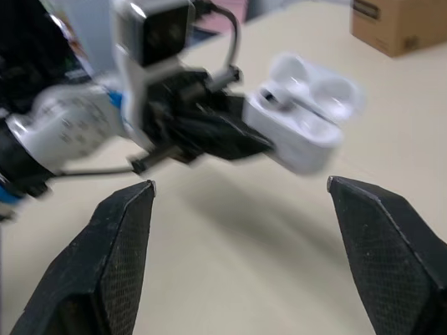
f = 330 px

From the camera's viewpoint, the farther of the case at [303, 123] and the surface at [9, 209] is the surface at [9, 209].
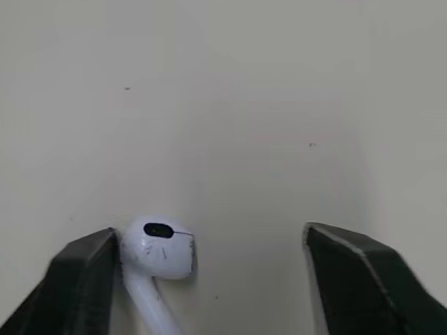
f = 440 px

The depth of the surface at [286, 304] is 10.2 cm.
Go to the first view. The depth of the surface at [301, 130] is 16.8 cm.
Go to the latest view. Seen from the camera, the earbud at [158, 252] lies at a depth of 9.3 cm.
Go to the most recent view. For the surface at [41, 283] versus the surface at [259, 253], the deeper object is the surface at [259, 253].
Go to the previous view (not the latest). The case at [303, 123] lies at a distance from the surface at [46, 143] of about 20.3 cm.
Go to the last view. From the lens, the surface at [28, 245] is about 9.9 cm away.
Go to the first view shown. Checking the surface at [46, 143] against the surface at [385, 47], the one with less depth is the surface at [46, 143].
